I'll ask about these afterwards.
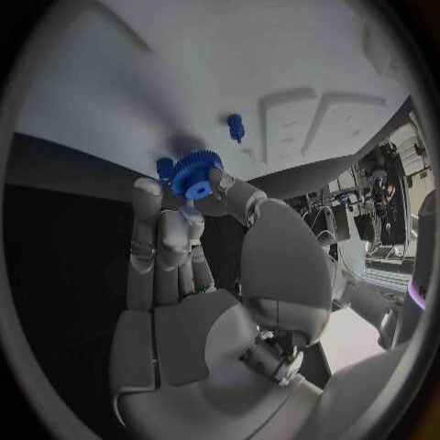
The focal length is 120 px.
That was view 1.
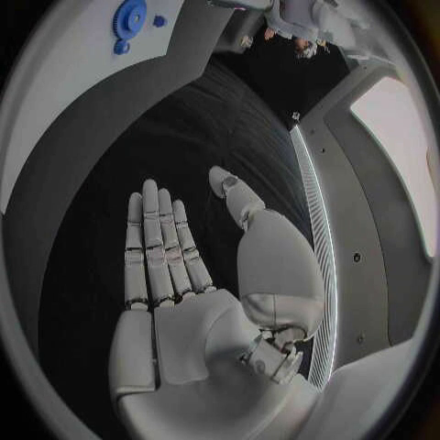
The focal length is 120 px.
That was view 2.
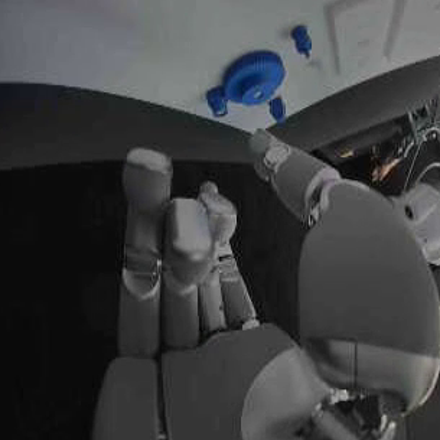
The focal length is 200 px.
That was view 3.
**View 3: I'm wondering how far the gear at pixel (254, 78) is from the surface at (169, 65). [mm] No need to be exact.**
It's about 73mm.

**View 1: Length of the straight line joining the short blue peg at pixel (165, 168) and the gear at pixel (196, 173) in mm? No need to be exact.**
Roughly 47mm.

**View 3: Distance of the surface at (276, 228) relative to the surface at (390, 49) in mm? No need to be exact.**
Somewhere around 1302mm.

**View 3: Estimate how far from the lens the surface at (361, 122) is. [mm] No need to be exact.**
The surface at (361, 122) sits about 419mm away.

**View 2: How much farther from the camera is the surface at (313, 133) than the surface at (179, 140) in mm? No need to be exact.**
Roughly 1385mm farther from the camera.

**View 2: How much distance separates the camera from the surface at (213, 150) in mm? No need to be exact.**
That's 864mm.

